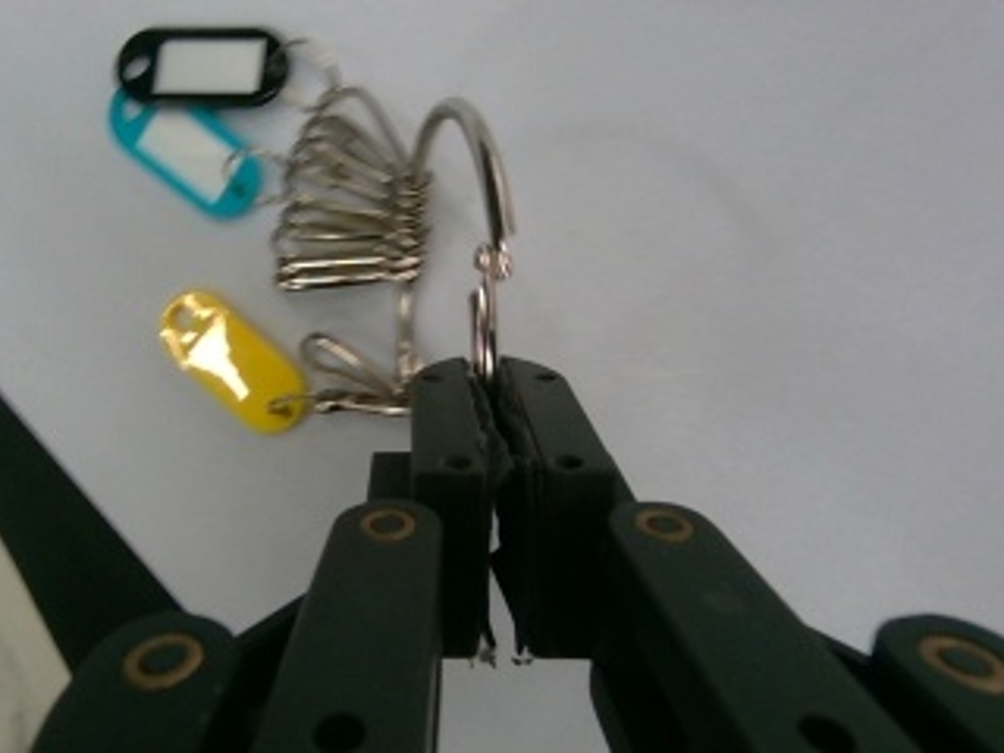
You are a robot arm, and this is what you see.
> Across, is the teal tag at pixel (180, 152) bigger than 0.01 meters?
yep
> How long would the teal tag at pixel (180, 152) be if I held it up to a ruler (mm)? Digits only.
47
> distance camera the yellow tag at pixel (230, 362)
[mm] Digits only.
182
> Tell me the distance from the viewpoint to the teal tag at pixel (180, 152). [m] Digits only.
0.181
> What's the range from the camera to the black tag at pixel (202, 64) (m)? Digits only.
0.177
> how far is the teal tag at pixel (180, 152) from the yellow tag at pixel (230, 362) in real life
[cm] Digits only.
5.8
